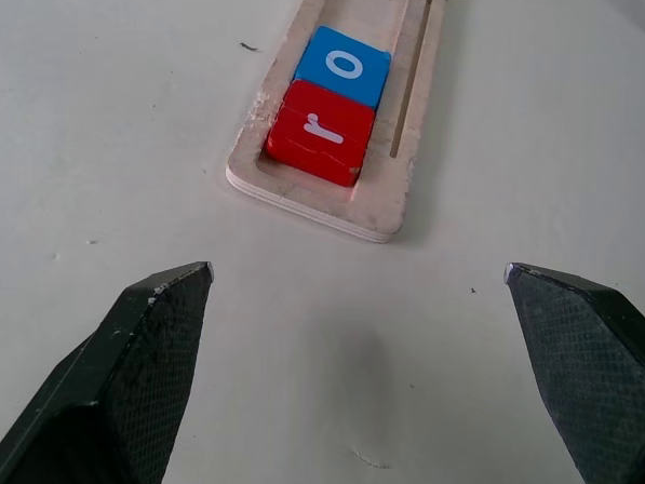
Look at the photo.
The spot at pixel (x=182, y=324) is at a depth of 83 millimetres.
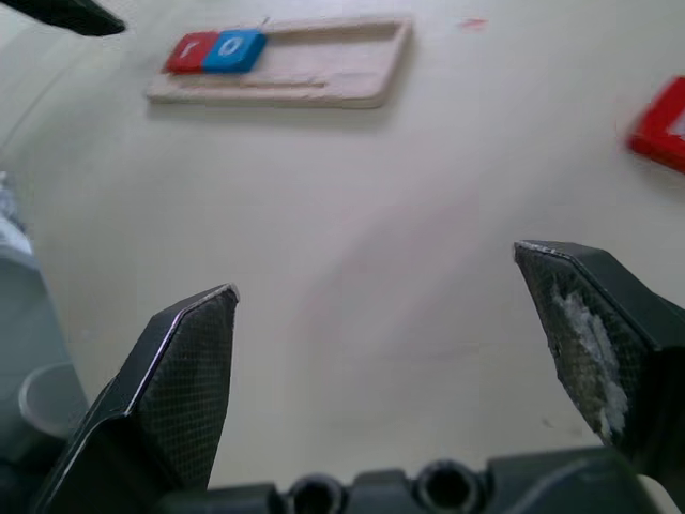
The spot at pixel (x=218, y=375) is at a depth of 84 millimetres.
